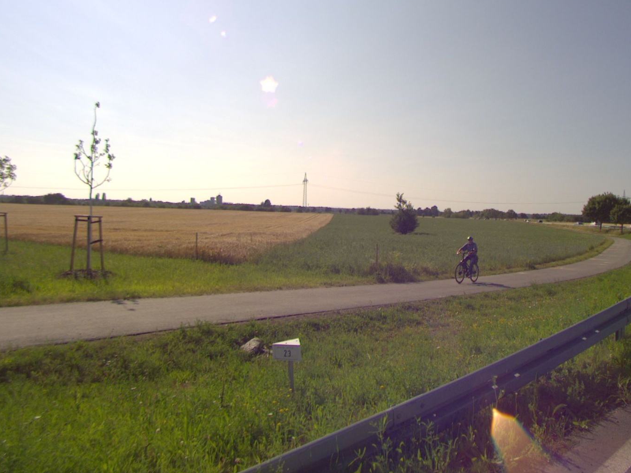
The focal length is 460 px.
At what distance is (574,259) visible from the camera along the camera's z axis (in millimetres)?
32674

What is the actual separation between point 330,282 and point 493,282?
22.3 feet

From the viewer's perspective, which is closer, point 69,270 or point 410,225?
point 69,270

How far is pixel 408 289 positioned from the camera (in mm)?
13949

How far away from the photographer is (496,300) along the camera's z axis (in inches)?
489

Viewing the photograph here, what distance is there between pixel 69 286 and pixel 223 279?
149 inches

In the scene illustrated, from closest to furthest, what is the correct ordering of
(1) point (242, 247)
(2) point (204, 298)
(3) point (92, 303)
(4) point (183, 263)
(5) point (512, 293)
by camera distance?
(3) point (92, 303)
(2) point (204, 298)
(5) point (512, 293)
(4) point (183, 263)
(1) point (242, 247)

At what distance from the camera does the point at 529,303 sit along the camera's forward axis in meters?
12.5

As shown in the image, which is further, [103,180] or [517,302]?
[103,180]

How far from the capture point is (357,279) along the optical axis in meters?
15.5

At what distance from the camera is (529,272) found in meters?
22.1

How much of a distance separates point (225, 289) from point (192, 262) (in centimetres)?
696

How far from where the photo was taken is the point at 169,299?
1047 centimetres

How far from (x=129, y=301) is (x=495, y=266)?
61.2 ft

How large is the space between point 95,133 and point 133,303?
7308mm

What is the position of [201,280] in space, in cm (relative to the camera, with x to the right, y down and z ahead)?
(-322, 121, 1359)

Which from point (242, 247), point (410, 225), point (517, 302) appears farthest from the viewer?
point (410, 225)

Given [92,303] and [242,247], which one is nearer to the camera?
[92,303]

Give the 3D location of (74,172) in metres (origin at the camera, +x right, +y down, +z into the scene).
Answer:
(-7.02, -1.83, 14.08)

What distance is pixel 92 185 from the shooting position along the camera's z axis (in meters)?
14.7

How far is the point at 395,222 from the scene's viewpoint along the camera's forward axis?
7502 cm

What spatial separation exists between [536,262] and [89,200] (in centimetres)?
2508

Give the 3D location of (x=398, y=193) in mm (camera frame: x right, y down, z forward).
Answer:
(13844, -6842, 75173)
